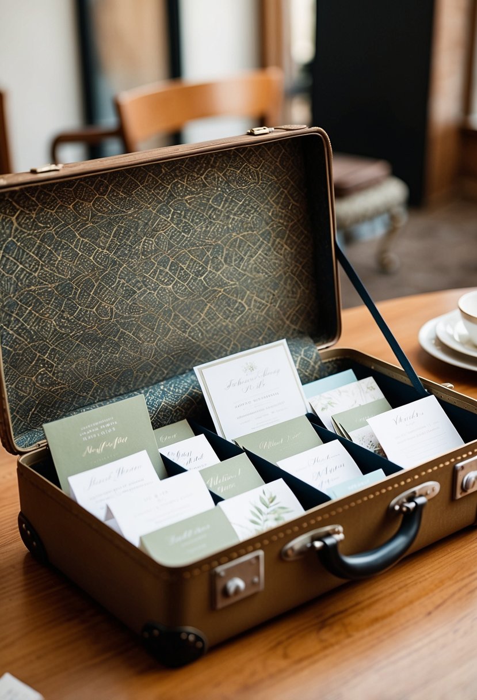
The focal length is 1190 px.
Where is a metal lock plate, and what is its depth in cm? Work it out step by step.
Location: (237, 579)
Edge pixels: (212, 601), (263, 557)
Apparent span = sqrt((263 - 212)^2 + (601 - 557)^2) = 67 px
Actual span ≈ 6.1 cm
Depth = focal length * actual span / apparent span = 1190 * 6.1 / 67 = 108.3 cm
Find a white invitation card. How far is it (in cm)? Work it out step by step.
Location: (252, 389)
Edge pixels: (206, 402), (298, 378)
Apparent span = sqrt((298 - 206)^2 + (402 - 378)^2) = 95 px
Actual span ≈ 11.1 cm
Depth = focal length * actual span / apparent span = 1190 * 11.1 / 95 = 139.0 cm
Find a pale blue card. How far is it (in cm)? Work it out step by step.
Location: (355, 483)
Edge pixels: (328, 495), (384, 473)
Apparent span = sqrt((384 - 328)^2 + (495 - 473)^2) = 60 px
Actual span ≈ 6.1 cm
Depth = focal length * actual span / apparent span = 1190 * 6.1 / 60 = 121.0 cm
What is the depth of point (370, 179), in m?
3.476
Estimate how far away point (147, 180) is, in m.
1.352
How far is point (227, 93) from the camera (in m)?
2.823
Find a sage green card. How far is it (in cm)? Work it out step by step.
Location: (101, 437)
Edge pixels: (49, 450), (152, 426)
Apparent span = sqrt((152 - 49)^2 + (450 - 426)^2) = 106 px
Actual span ≈ 11.0 cm
Depth = focal length * actual span / apparent span = 1190 * 11.0 / 106 = 123.5 cm
